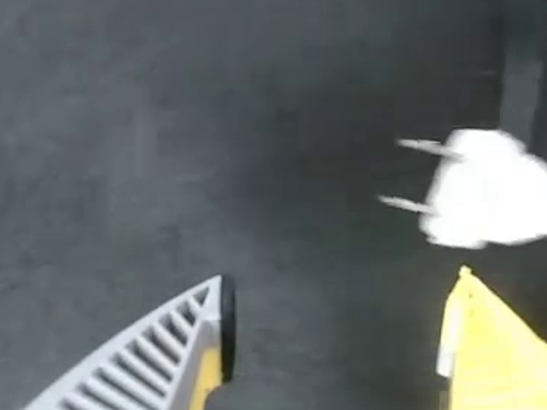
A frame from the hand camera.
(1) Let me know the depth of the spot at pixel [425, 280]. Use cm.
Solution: The spot at pixel [425, 280] sits 15.9 centimeters from the camera.
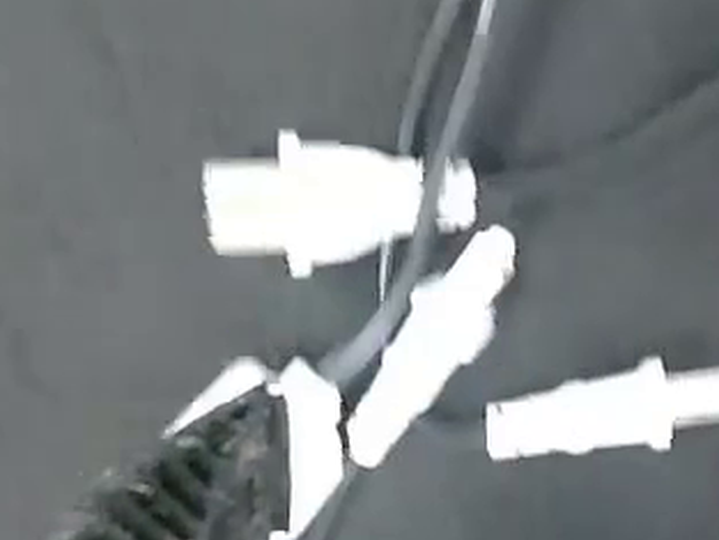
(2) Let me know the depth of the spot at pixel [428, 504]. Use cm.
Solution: The spot at pixel [428, 504] sits 23.6 centimeters from the camera.
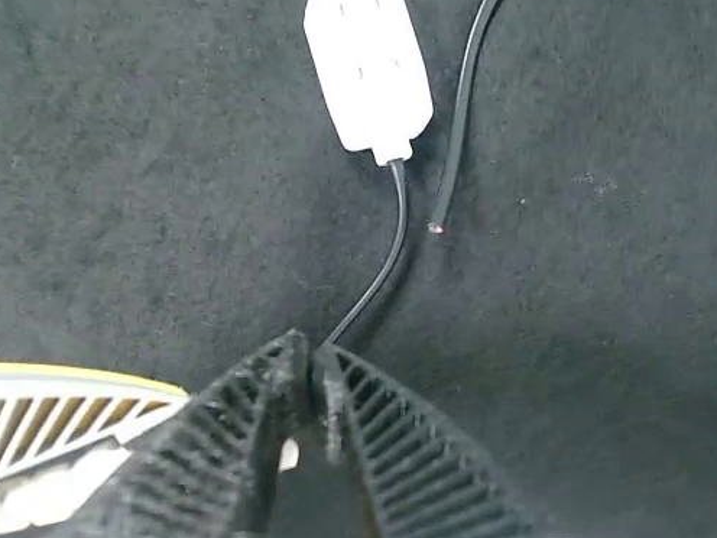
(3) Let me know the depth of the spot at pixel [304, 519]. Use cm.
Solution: The spot at pixel [304, 519] sits 21.1 centimeters from the camera.
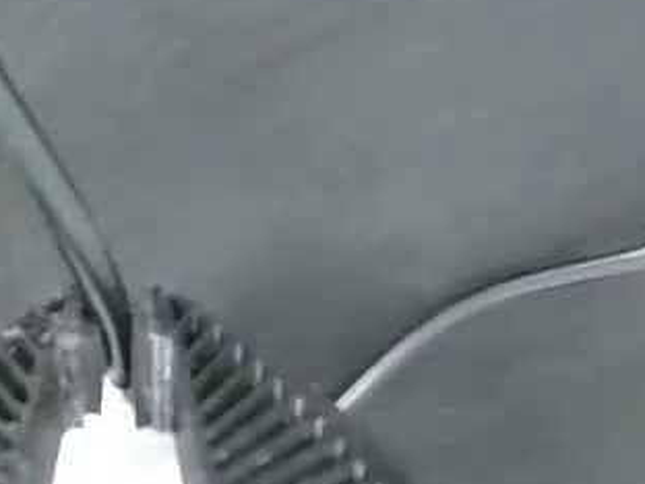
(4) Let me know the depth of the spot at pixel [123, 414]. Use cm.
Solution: The spot at pixel [123, 414] sits 12.7 centimeters from the camera.
